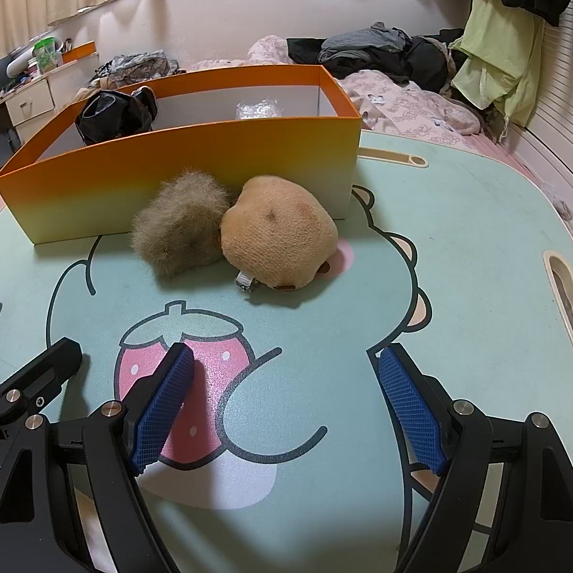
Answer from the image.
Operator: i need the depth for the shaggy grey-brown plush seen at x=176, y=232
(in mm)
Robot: 125mm
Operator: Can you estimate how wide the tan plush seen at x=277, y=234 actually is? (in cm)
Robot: 4.8cm
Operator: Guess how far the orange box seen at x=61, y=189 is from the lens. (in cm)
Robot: 13.4cm
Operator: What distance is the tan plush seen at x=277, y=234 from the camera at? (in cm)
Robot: 12.3cm
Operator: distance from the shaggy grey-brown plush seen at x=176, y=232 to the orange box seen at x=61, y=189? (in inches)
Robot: 3.6in
